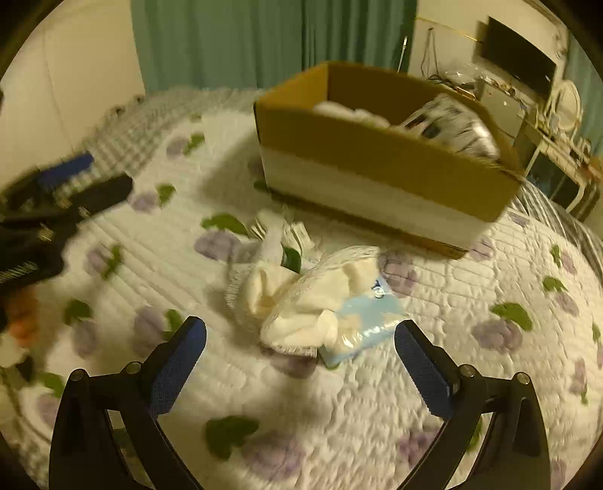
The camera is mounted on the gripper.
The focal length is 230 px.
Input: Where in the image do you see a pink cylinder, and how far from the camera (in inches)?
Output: I can't answer that: there isn't a pink cylinder in the photo.
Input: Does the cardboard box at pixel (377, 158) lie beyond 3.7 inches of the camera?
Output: yes
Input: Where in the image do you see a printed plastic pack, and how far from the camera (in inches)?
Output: (452, 124), 5.9 inches
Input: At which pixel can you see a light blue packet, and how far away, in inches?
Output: (368, 315), 6.8 inches
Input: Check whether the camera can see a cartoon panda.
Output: no
